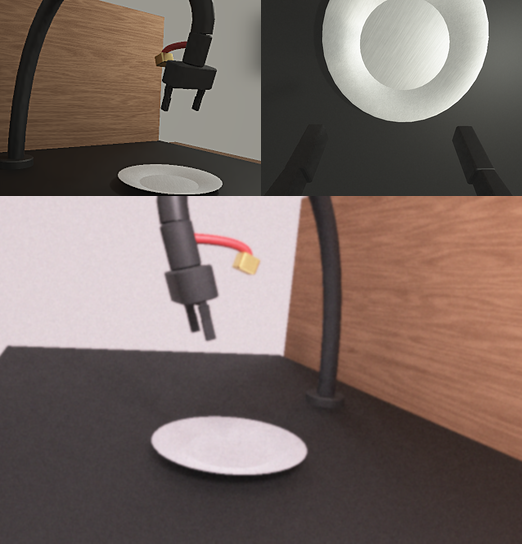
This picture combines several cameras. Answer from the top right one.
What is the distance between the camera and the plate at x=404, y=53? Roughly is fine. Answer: About 10 inches.
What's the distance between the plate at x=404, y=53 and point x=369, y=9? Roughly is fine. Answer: About 3 inches.
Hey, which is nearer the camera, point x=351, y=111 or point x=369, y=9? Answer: Point x=369, y=9.
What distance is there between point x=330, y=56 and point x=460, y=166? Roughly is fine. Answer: About 11 inches.
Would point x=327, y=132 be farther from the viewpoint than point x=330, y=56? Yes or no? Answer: Yes.
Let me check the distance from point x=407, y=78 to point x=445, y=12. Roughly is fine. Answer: About 4 inches.
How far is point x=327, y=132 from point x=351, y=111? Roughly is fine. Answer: About 2 inches.
